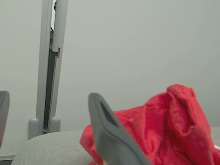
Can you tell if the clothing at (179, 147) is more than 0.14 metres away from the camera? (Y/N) Y
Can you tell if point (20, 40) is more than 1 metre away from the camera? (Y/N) N
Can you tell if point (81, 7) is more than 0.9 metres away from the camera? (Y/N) N
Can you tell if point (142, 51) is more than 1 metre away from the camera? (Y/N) N
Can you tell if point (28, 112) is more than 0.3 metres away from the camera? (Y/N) Y
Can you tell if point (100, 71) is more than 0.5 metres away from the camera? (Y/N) Y
